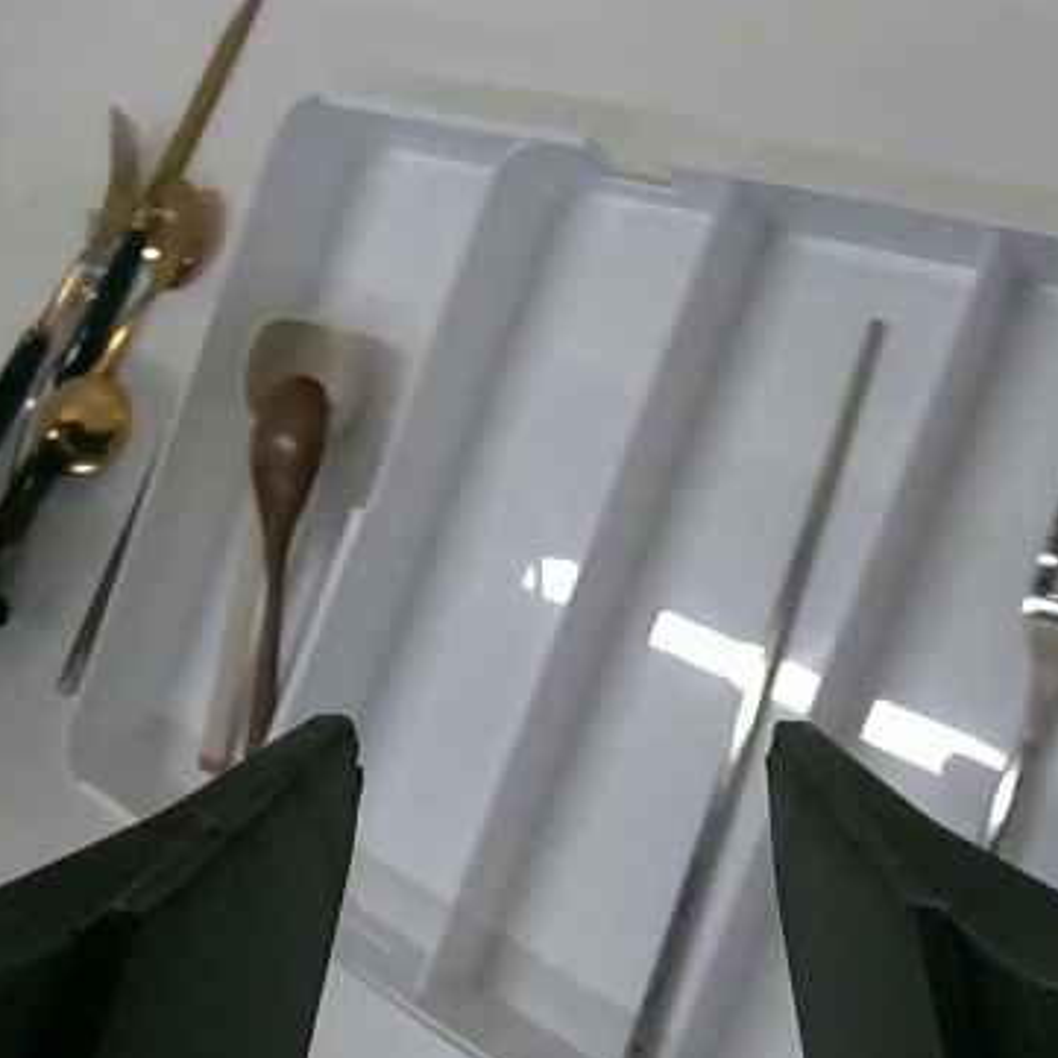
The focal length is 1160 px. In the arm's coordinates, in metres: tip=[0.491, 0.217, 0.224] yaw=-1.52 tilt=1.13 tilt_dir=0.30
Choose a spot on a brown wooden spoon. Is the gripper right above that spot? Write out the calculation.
Brown wooden spoon: at (294, 417)
Spot straight below the gripper: (923, 790)
Gap right in the image ~ -0.206 m
Gap up in the image ~ 0.132 m
Image right, in the arm's axes = (cos(yaw), sin(yaw)) = (cos(-1.52), sin(-1.52)) = (0.051, -0.999)
Image up, in the arm's axes = (-sin(yaw), cos(yaw)) = (0.999, 0.051)
Move = gap right * image right + gap up * image up = -0.206 * (0.051, -0.999) + 0.132 * (0.999, 0.051) = (0.121, 0.213) m
Goal = tip + move = (0.491, 0.217) + (0.121, 0.213) = (0.612, 0.430) m
Length of the move = sqrt(0.121**2 + 0.213**2) = 0.245 m
Lined up (within 0.02 m)? 0.245 >= 0.02, so no
